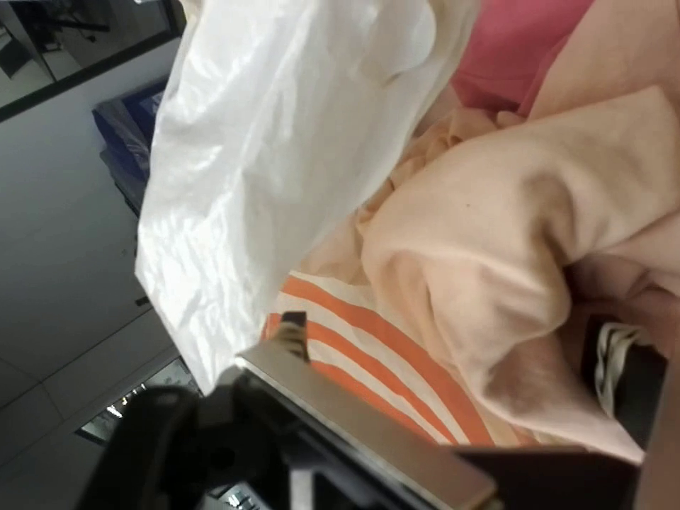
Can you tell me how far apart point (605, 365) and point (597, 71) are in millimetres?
90

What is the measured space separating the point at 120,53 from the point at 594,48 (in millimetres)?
3824

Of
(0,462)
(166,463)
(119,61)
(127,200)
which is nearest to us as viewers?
(166,463)

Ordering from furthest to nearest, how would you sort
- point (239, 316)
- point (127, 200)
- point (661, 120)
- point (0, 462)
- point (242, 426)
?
1. point (0, 462)
2. point (127, 200)
3. point (239, 316)
4. point (661, 120)
5. point (242, 426)

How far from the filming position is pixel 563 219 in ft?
0.457

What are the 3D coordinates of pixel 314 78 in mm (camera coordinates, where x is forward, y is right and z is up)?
(150, -7, 51)

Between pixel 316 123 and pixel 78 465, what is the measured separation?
619.1cm

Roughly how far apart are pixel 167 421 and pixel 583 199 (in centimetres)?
11.4

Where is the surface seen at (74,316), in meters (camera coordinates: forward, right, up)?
(4.696, -2.369, -0.555)

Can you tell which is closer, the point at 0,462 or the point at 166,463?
the point at 166,463

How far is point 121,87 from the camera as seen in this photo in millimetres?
3509

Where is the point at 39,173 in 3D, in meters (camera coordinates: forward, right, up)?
(3.553, -2.026, 0.547)

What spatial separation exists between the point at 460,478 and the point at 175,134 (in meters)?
0.147

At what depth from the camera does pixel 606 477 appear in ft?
0.284

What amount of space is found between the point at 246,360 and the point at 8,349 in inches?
208.10

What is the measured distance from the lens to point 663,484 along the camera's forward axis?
0.075m

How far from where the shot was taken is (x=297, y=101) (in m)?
0.152

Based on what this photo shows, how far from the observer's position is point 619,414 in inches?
5.54

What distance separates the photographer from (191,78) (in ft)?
0.549

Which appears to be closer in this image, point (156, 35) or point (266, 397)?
point (266, 397)

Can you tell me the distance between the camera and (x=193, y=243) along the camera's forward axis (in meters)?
0.182

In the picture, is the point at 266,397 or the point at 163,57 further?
the point at 163,57

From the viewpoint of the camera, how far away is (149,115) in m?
3.487
